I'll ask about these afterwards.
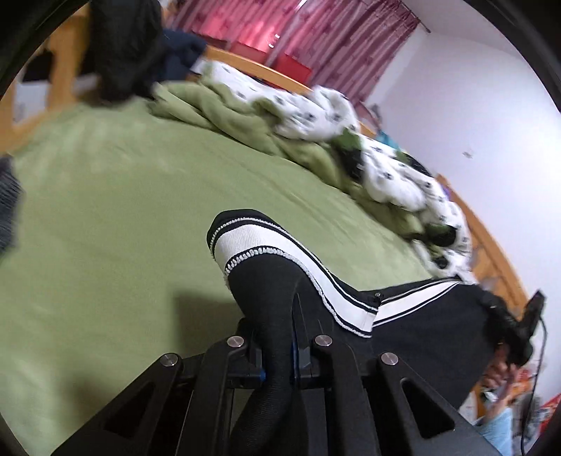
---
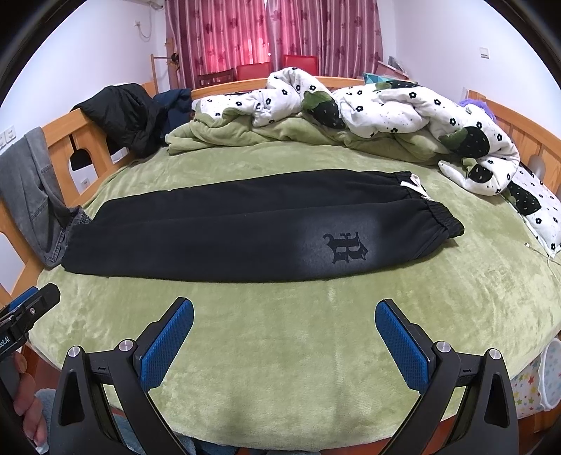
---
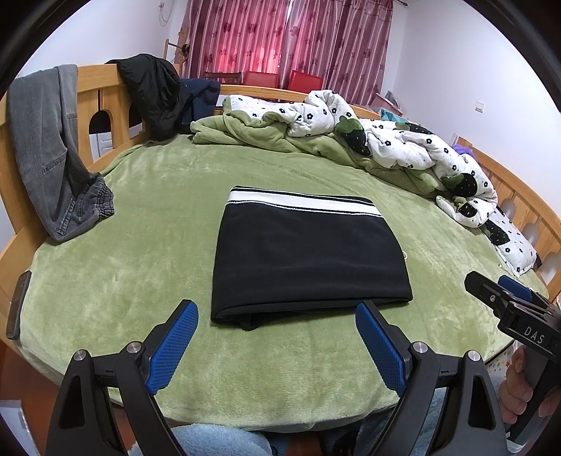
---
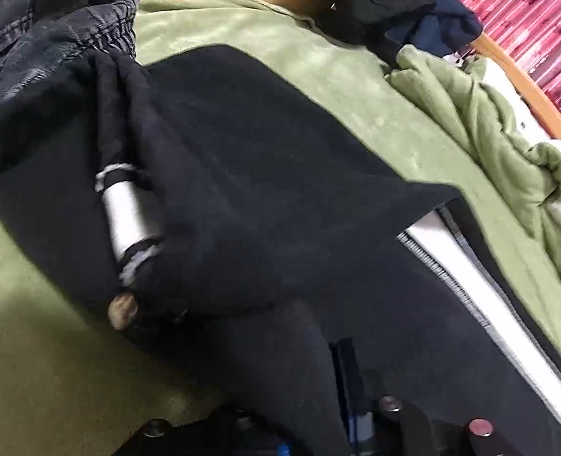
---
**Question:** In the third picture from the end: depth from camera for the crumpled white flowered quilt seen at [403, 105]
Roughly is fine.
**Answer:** 537 millimetres.

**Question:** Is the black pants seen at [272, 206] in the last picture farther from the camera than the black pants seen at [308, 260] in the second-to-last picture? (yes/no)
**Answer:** No.

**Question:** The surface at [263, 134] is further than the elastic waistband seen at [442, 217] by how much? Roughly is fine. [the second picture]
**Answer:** 418 millimetres.

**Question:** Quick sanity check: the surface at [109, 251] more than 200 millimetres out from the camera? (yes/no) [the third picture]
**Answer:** Yes.

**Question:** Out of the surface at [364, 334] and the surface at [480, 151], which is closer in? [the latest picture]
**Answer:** The surface at [364, 334].

